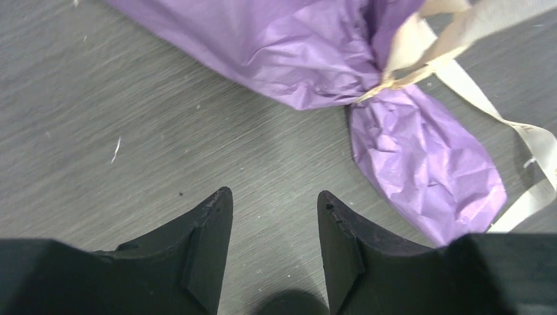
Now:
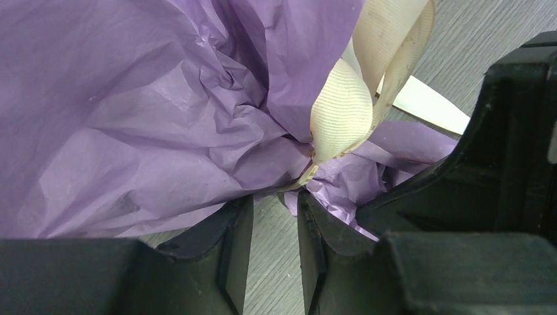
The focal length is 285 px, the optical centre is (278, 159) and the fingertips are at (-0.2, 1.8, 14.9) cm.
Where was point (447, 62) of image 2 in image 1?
[485, 59]
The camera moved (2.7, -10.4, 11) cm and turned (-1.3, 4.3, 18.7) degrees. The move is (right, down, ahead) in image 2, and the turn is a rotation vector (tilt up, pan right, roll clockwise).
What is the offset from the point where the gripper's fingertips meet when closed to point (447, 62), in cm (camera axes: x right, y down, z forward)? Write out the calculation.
Match in image 1: (485, 59)
Lens distortion: small
Without the rotation = (485, 59) rotated by (1.3, -4.3, -18.7) degrees = (415, 1)
Shift in y = 1 - 62 = -61 px
Pixels from centre = 1 - 159 = -158 px
Depth = (focal length · move down - pixels from centre · move ahead) / shift = (285 · (-10.4) - (-158) · 11) / (-61) = (-2964 - (-1738)) / (-61) = -1226 / (-61) = 20.1 cm
Right of the camera ≈ 12.2 cm
Down from the camera ≈ -6.9 cm
Offset = (right, down, depth) - fingertips = (12.2, -6.9, 20.1) - (-0.2, 1.8, 14.9) = (12.4, -8.7, 5.2) cm
Between the fingers? no
